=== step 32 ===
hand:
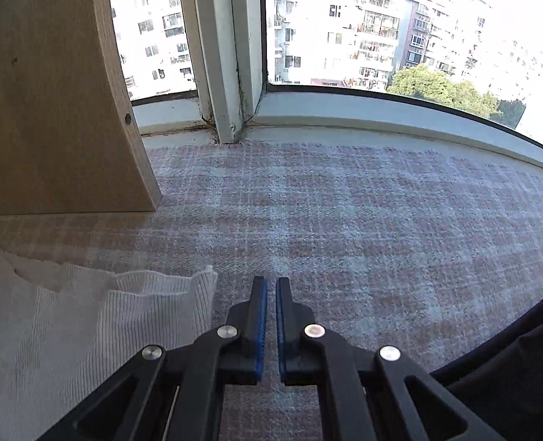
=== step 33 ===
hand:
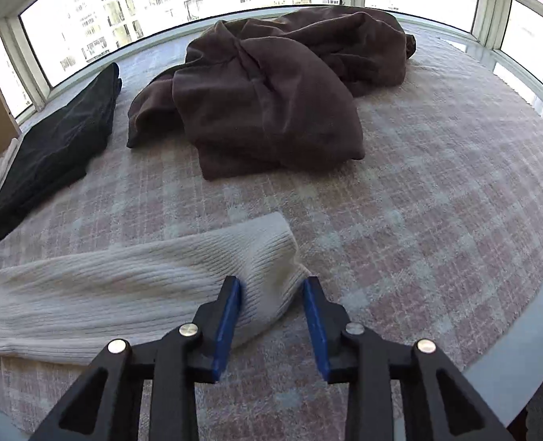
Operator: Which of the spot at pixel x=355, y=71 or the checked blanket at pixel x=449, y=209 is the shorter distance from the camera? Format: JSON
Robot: {"value": "checked blanket at pixel x=449, y=209"}
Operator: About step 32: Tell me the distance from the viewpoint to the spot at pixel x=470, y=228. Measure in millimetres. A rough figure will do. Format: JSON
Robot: {"value_mm": 160}
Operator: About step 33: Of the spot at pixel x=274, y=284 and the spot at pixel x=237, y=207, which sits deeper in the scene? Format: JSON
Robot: {"value": "spot at pixel x=237, y=207"}
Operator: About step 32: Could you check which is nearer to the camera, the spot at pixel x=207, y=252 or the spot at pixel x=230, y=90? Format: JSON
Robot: {"value": "spot at pixel x=207, y=252"}
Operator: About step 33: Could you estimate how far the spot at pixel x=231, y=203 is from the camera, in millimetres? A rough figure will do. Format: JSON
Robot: {"value_mm": 176}
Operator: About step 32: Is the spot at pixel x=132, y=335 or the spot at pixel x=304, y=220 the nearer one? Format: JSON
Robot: {"value": "spot at pixel x=132, y=335"}
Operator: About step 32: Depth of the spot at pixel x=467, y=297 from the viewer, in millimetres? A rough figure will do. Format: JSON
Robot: {"value_mm": 129}
